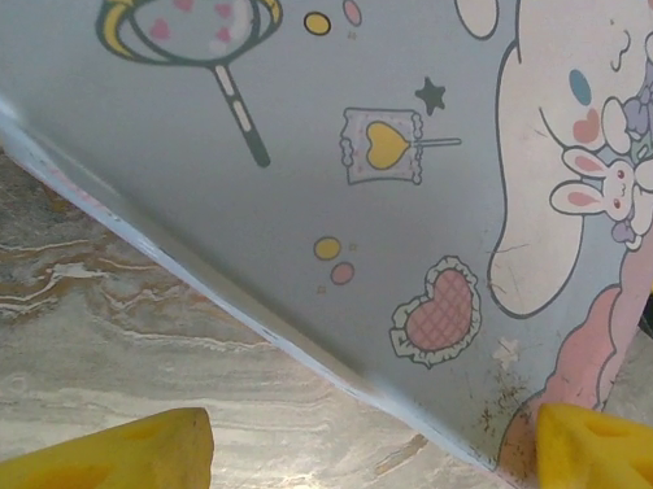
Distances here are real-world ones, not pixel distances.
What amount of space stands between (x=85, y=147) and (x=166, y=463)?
47 mm

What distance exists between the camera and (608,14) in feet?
0.33

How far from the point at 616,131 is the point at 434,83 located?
0.05 metres

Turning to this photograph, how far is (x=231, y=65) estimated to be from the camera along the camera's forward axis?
66 mm

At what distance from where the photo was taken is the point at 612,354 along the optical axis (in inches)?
3.82

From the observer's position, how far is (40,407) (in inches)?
4.73

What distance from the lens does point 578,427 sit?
77 mm

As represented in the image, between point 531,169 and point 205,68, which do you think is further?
point 531,169

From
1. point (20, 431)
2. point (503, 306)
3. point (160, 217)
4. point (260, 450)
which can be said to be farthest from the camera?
point (260, 450)

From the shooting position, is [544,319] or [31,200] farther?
[31,200]

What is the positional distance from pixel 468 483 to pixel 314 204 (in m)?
0.15

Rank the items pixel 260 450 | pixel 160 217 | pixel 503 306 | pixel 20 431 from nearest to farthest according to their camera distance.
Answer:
pixel 160 217, pixel 503 306, pixel 20 431, pixel 260 450

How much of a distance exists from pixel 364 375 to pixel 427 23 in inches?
2.19

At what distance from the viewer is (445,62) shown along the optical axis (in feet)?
0.26

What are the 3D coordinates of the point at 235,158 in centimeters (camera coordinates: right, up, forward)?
(-1.1, 1.1, 6.6)

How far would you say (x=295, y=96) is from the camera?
0.07 metres

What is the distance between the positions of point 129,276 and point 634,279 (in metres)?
0.12

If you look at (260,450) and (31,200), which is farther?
(260,450)

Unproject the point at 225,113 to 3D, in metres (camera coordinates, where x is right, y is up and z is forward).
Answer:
(-0.013, 0.017, 0.065)

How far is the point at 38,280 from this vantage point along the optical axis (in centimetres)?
12.0

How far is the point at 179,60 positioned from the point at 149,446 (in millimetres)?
55

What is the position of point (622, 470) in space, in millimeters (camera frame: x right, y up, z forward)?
(39, -30, 65)

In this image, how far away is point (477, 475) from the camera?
18.4 cm
